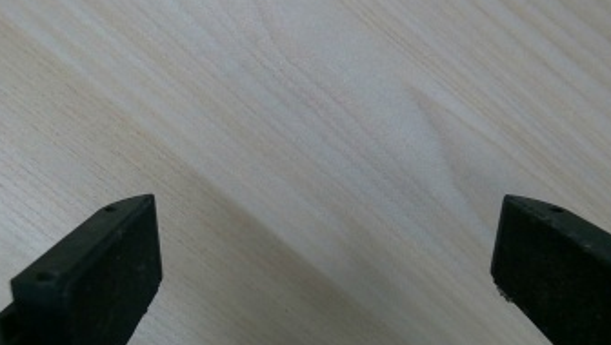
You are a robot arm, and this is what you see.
Compute the depth of the spot at 279,95 in camera coordinates. Answer in mm. Answer in a sentence. Looking through the camera, the spot at 279,95 is about 134 mm away.
How far does the camera sit from the spot at 297,88 in mm? Answer in a sentence. As far as I can tell, the spot at 297,88 is 136 mm from the camera.
hey which is further back, the spot at 551,280 or the spot at 606,142
Answer in a sentence. Of the spot at 551,280 and the spot at 606,142, the one with the larger depth is the spot at 606,142.
I need the actual distance from the spot at 11,53 to the spot at 551,280, not the on-screen one. Answer in mm. Answer in a sentence. As the crow flies, the spot at 11,53 to the spot at 551,280 is 159 mm.
Estimate depth: the spot at 171,135. Answer in mm. Answer in a sentence. The z-distance from the camera to the spot at 171,135 is 127 mm.
From the camera, how far is the spot at 11,53 in mm? Answer in a sentence. Relative to the camera, the spot at 11,53 sits at a depth of 122 mm.
